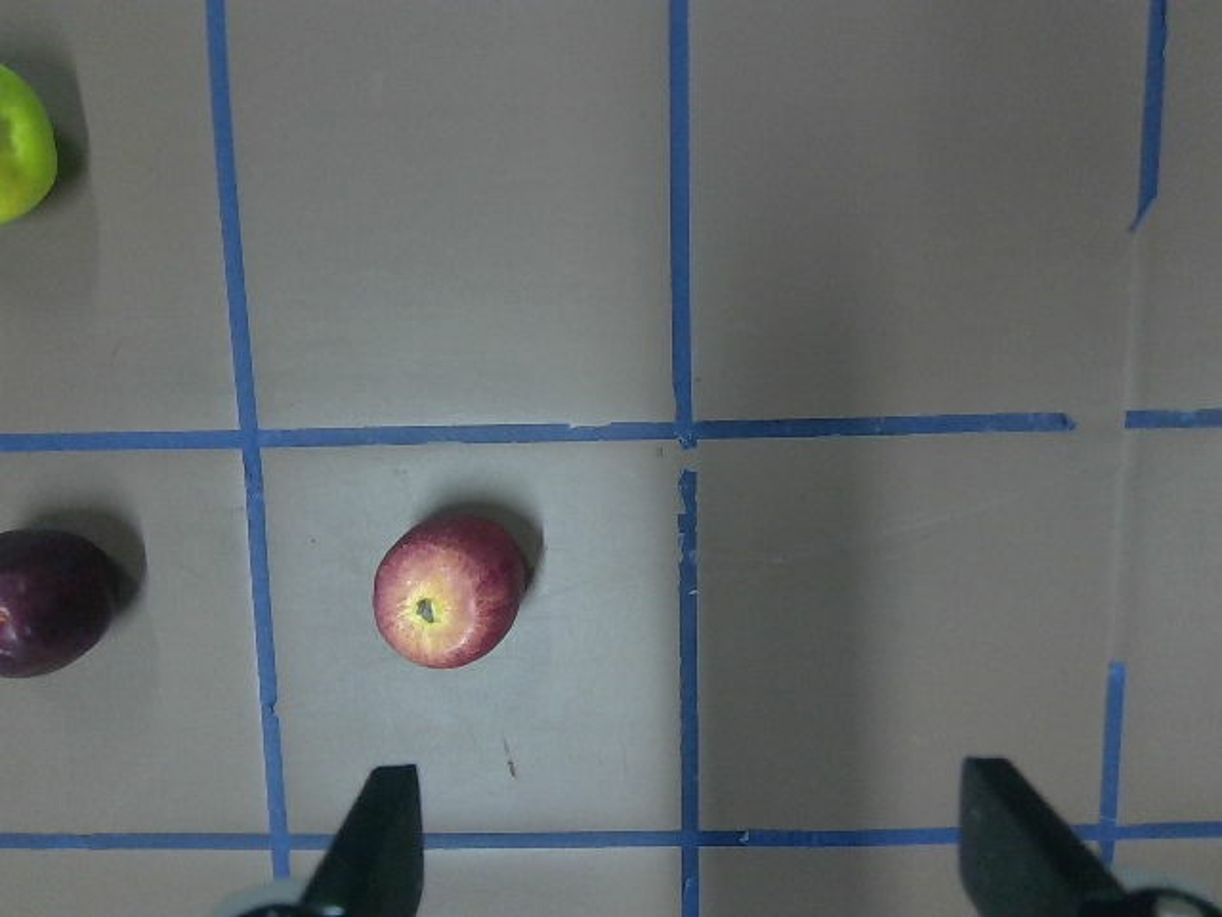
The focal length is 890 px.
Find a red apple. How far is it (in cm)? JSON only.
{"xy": [449, 593], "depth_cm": 43.3}
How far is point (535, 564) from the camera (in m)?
0.495
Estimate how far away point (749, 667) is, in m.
0.500
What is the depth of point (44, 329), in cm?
48.2
